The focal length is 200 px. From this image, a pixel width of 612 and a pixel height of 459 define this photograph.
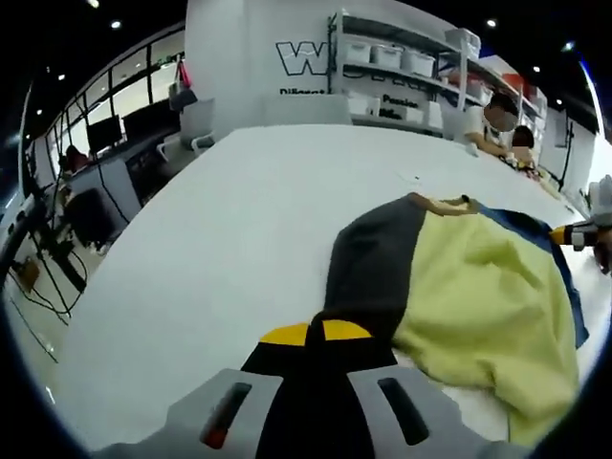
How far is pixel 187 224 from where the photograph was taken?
0.218 metres

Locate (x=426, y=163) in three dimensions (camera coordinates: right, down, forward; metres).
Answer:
(0.283, -0.158, 0.417)

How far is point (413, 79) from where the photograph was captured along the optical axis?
1.759 meters

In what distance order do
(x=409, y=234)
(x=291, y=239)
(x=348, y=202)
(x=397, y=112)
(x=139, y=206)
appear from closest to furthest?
1. (x=409, y=234)
2. (x=291, y=239)
3. (x=348, y=202)
4. (x=139, y=206)
5. (x=397, y=112)

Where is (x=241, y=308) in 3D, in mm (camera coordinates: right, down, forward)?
(-51, 58, 135)

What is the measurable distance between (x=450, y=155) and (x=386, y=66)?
5.219ft

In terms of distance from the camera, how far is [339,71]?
140.3 centimetres

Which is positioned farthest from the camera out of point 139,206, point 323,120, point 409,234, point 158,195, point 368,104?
point 368,104

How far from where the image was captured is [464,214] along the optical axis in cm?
21.6

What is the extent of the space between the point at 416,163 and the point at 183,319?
50.4cm

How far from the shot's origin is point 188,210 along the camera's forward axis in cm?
24.3

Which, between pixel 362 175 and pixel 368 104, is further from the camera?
pixel 368 104

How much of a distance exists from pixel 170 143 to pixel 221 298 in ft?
6.671

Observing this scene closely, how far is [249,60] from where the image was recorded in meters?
1.593

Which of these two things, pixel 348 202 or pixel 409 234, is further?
pixel 348 202

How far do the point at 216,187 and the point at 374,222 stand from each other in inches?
9.67

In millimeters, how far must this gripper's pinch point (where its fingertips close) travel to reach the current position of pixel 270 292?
37

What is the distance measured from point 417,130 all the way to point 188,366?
2.727 meters

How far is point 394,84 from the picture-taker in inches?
77.42

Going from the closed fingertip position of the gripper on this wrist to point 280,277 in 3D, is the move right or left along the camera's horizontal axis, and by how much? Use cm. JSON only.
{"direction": "left", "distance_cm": 2.2}

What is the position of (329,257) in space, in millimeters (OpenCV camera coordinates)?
(17, 25, 178)

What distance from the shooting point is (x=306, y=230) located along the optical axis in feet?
0.682

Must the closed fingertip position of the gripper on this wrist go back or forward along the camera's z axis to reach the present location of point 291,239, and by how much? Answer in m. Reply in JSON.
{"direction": "forward", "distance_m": 0.073}

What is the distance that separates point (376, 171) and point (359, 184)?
74 millimetres

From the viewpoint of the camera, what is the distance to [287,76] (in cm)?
185.5

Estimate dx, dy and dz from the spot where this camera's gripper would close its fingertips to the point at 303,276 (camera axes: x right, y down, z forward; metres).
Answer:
(-0.003, -0.012, 0.037)

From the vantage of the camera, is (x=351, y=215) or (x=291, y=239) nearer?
(x=291, y=239)
